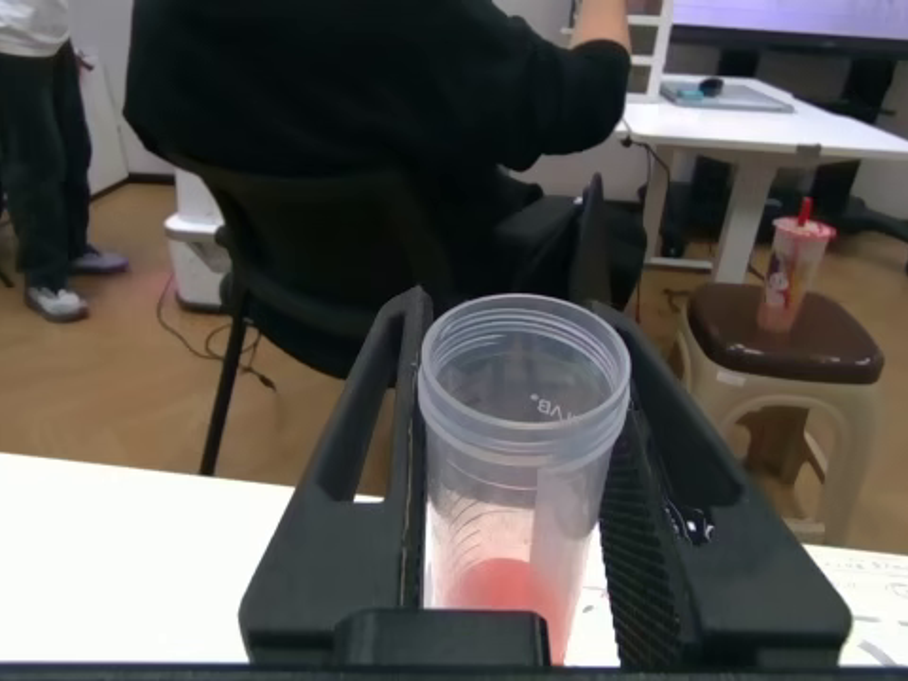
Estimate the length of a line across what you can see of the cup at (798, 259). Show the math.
True span ~ 18.3 cm
Endpoints: (785, 332), (806, 220)
Span in the image = sqrt((806 - 785)**2 + (332 - 220)**2) = 114 px
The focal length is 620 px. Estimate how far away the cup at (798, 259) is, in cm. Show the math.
Distance = focal length * true span / span in the image = 620 * 18.3 / 114 = 99.5 cm
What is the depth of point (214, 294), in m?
1.960
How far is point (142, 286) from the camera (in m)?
2.144
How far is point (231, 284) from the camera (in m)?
1.896
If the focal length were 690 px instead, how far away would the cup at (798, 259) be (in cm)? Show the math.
Distance = focal length * true span / span in the image = 690 * 18.3 / 114 = 110.8 cm
